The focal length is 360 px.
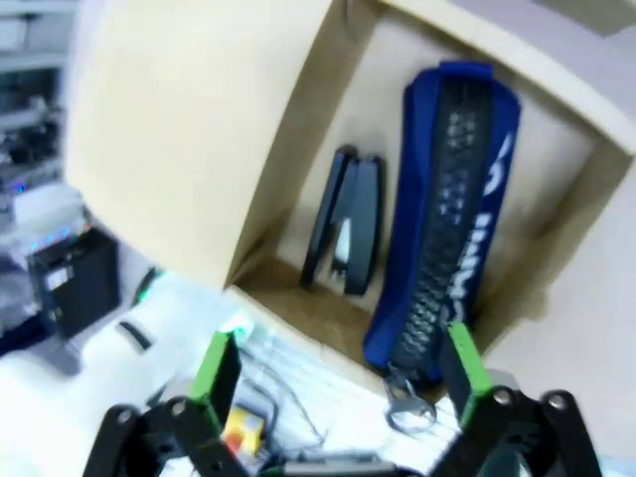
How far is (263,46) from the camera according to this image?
0.601 ft

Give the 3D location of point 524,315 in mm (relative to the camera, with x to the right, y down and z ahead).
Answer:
(125, 41, 192)

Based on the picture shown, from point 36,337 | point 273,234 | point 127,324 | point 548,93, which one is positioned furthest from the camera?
point 36,337

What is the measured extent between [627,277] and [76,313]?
2.228 metres

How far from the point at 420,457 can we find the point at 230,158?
601mm

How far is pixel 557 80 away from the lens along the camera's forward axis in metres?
0.137

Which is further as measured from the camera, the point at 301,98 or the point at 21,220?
the point at 21,220

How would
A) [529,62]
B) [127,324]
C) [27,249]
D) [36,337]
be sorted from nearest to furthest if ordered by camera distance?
[529,62], [127,324], [27,249], [36,337]

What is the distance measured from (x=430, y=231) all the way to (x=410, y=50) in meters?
0.142

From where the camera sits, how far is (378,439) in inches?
22.68

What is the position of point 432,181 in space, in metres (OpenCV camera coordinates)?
(0.058, -0.033, 0.173)

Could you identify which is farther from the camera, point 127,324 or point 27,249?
point 27,249

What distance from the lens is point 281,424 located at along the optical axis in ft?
2.151

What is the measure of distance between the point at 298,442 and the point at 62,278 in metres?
1.600

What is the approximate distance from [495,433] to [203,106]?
0.745 feet

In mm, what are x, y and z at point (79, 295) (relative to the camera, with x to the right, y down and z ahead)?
(-1337, 271, 1707)

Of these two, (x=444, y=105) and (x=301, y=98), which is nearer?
(x=444, y=105)

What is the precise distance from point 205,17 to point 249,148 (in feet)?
0.305

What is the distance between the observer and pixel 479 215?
0.584 ft

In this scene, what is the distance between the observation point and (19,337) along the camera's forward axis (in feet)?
5.813

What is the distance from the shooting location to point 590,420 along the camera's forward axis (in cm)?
26.8

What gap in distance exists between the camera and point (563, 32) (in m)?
0.180

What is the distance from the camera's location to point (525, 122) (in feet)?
0.717
